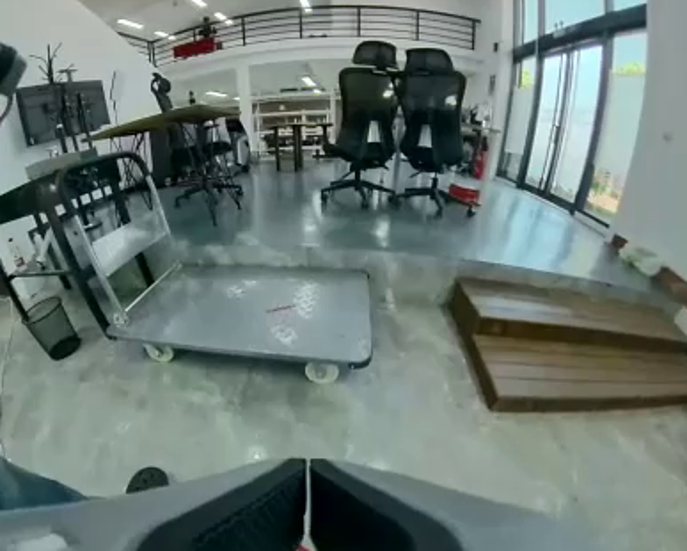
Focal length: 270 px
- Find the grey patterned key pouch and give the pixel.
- Not in this picture.
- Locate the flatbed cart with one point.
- <252, 311>
